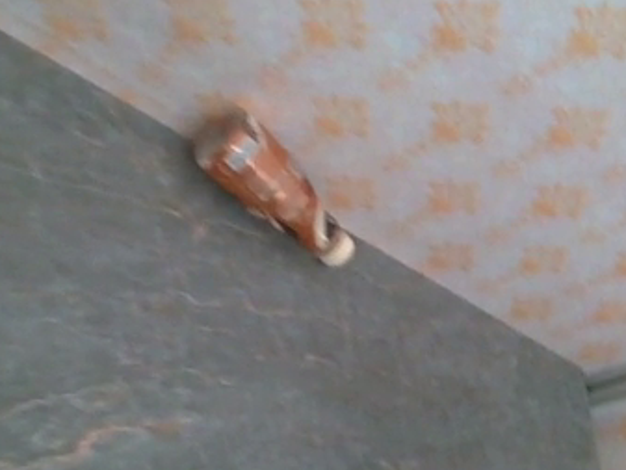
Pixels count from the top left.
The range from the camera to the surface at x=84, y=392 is 0.45 m.
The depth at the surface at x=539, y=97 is 0.59 m.
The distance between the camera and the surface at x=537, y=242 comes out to 0.74 m.
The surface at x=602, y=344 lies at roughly 0.90 m from the camera.
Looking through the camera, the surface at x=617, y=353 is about 0.91 m away.
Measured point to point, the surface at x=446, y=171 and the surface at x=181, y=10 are 0.27 m apart.
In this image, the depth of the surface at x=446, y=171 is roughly 0.66 m.
